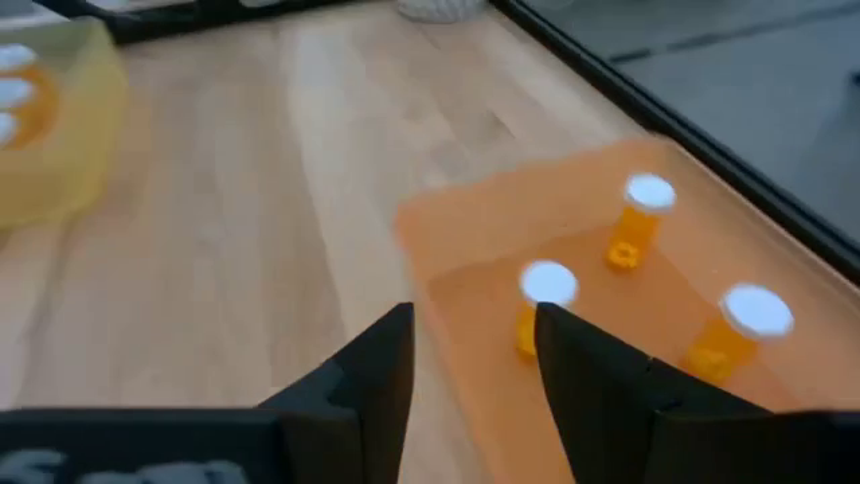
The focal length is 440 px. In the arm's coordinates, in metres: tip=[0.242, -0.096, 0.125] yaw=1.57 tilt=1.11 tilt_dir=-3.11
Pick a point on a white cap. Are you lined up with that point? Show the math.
White cap: at (757, 313)
Going straight down, the gripper lands at: (472, 474)
Error right in the picture ≈ 0.127 m
Error up in the picture ≈ 0.046 m
Picture right, in the arm's axes = (cos(yaw), sin(yaw)) = (cos(1.57), sin(1.57)) = (0.001, 1.000)
Picture up, in the arm's axes = (-sin(yaw), cos(yaw)) = (-1.000, 0.001)
Move = error right * picture right + error up * picture up = 0.127 * (0.001, 1.000) + 0.046 * (-1.000, 0.001) = (-0.046, 0.127) m
Target = tip + move = (0.242, -0.096) + (-0.046, 0.127) = (0.196, 0.031) m
Distance to move = sqrt((-0.046)^2 + 0.127^2) = 0.135 m
Lined up (within 0.02 m)? 0.135 >= 0.02, so no
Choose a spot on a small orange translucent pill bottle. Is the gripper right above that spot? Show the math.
Small orange translucent pill bottle: at (649, 192)
Going straight down, the gripper lands at: (472, 474)
Error right in the picture ≈ 0.107 m
Error up in the picture ≈ 0.127 m
Picture right, in the arm's axes = (cos(yaw), sin(yaw)) = (cos(1.57), sin(1.57)) = (0.001, 1.000)
Picture up, in the arm's axes = (-sin(yaw), cos(yaw)) = (-1.000, 0.001)
Move = error right * picture right + error up * picture up = 0.107 * (0.001, 1.000) + 0.127 * (-1.000, 0.001) = (-0.127, 0.107) m
Target = tip + move = (0.242, -0.096) + (-0.127, 0.107) = (0.115, 0.011) m
Distance to move = sqrt((-0.127)^2 + 0.107^2) = 0.166 m
Lined up (within 0.02 m)? 0.166 >= 0.02, so no
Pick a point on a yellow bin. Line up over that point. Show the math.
Yellow bin: at (51, 172)
Going straight down, the gripper lands at: (472, 474)
Error right in the picture ≈ -0.304 m
Error up in the picture ≈ 0.200 m
Picture right, in the arm's axes = (cos(yaw), sin(yaw)) = (cos(1.57), sin(1.57)) = (0.001, 1.000)
Picture up, in the arm's axes = (-sin(yaw), cos(yaw)) = (-1.000, 0.001)
Move = error right * picture right + error up * picture up = -0.304 * (0.001, 1.000) + 0.200 * (-1.000, 0.001) = (-0.200, -0.304) m
Target = tip + move = (0.242, -0.096) + (-0.200, -0.304) = (0.042, -0.400) m
Distance to move = sqrt((-0.200)^2 + (-0.304)^2) = 0.364 m
Lined up to begin with (within 0.02 m)? 0.364 >= 0.02, so no
